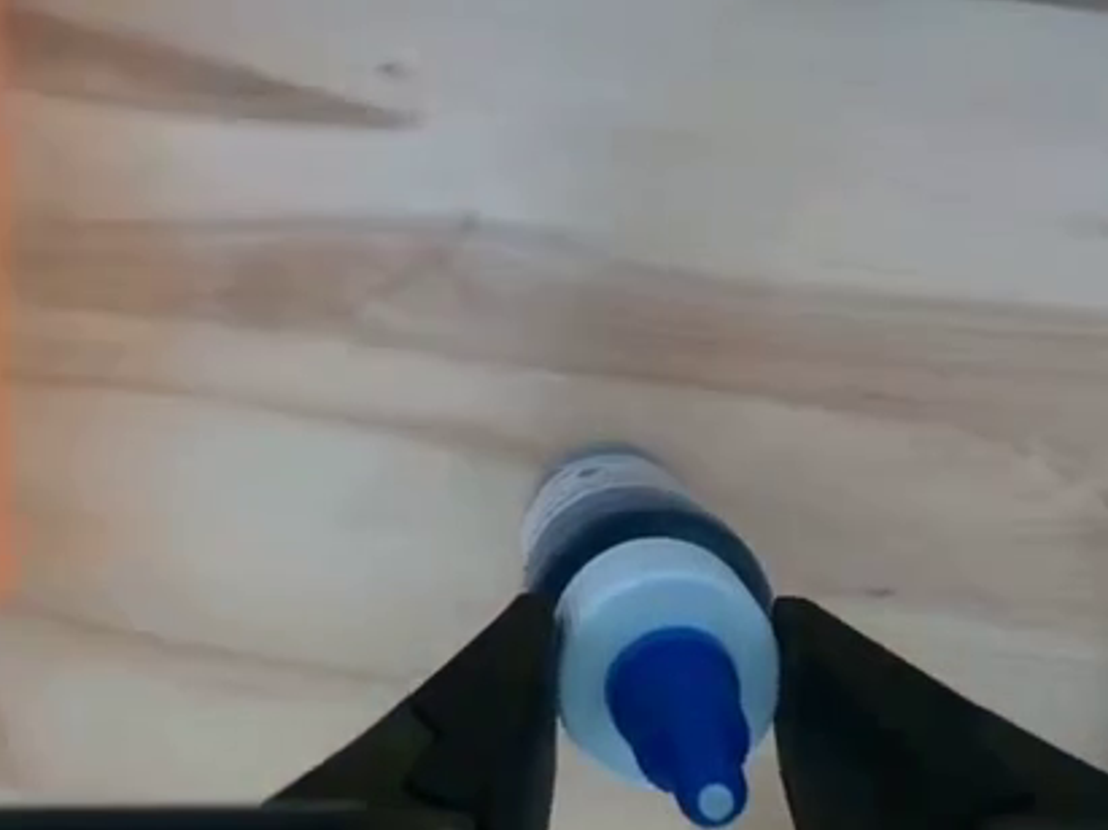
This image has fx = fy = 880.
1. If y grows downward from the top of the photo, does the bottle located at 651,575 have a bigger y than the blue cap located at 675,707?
no
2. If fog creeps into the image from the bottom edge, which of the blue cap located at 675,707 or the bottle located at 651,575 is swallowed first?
the blue cap
